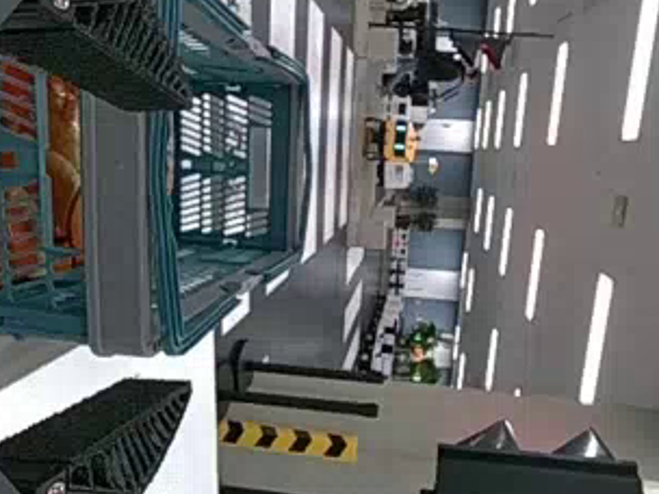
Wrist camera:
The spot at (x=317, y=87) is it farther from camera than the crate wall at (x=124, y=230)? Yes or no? Yes.
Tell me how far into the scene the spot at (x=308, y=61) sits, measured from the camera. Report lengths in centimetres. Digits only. 396.4
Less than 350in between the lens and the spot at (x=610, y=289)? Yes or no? Yes.
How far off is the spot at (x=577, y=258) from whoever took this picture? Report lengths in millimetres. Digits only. 4651
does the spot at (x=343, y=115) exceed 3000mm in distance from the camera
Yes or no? Yes.
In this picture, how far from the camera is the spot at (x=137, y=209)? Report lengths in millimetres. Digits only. 242
